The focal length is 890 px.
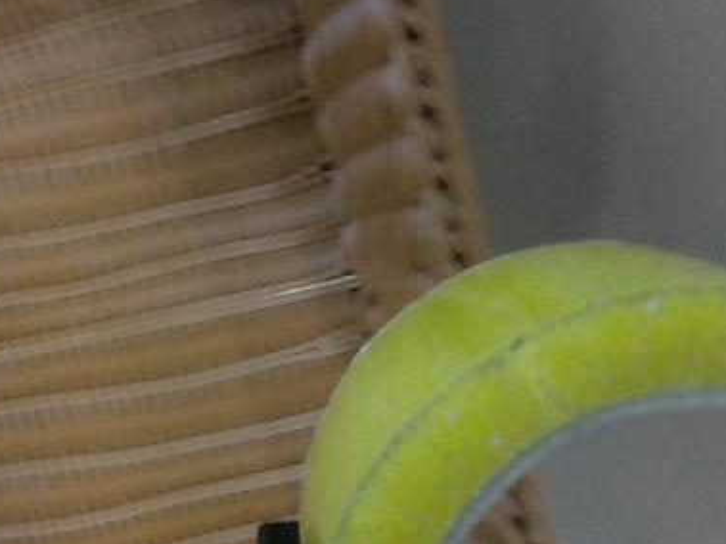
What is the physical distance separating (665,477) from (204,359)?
0.18m

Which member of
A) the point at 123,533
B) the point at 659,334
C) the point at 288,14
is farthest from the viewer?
the point at 123,533

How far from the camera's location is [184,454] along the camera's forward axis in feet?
1.10

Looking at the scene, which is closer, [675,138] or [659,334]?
[659,334]

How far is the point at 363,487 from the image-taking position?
12.4cm

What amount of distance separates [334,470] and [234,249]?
0.649 ft

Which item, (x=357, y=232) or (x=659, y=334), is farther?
(x=357, y=232)

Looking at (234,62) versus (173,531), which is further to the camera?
(173,531)

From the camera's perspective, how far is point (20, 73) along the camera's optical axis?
31.0cm

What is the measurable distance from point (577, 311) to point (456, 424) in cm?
2.3

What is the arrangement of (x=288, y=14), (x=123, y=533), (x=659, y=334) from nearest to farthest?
(x=659, y=334) < (x=288, y=14) < (x=123, y=533)

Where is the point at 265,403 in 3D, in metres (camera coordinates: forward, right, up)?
(0.335, -0.037, -0.050)

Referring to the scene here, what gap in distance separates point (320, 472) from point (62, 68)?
0.730 feet

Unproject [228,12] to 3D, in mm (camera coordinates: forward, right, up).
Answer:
(313, -48, 93)

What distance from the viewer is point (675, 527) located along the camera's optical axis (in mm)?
361

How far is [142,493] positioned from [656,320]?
257mm

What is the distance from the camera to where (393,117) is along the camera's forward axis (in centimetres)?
26.7

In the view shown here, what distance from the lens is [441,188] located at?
260 millimetres

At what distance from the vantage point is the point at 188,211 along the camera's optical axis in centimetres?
32.3

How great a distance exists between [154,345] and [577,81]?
18.4cm

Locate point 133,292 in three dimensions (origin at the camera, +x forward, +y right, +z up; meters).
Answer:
(0.325, -0.086, -0.008)

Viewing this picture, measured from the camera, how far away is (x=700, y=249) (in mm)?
345

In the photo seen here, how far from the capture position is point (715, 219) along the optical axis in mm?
344
